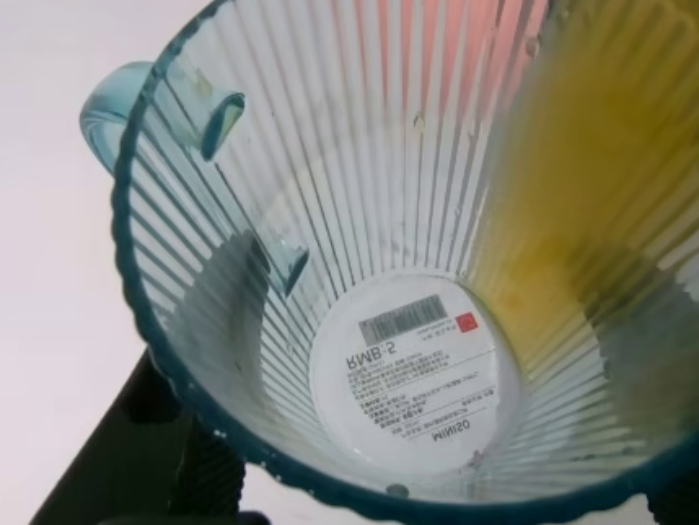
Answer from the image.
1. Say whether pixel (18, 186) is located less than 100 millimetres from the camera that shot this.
no
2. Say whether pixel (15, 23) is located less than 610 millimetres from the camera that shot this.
yes
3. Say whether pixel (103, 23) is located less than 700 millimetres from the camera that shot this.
yes
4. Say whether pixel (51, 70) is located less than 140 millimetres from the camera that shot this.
no
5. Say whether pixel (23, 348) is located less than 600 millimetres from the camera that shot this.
yes
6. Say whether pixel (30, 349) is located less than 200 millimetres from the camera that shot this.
no
